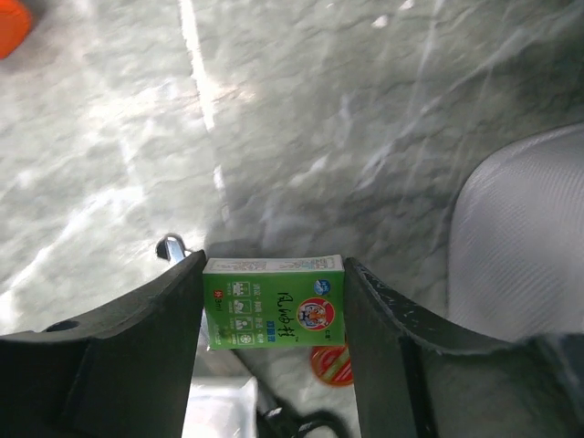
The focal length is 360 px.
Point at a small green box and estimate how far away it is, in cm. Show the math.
Pixel: (265, 303)
Edge pixels: (273, 260), (275, 346)
Apparent span = √((275 − 273)² + (346 − 260)²) = 86 px
Real span ≈ 3.4 cm
Depth = focal length × real span ÷ apparent span = 360 × 3.4 ÷ 86 = 14.2 cm
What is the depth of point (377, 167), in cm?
14.3
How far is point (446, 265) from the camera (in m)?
0.155
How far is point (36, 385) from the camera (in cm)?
5.1
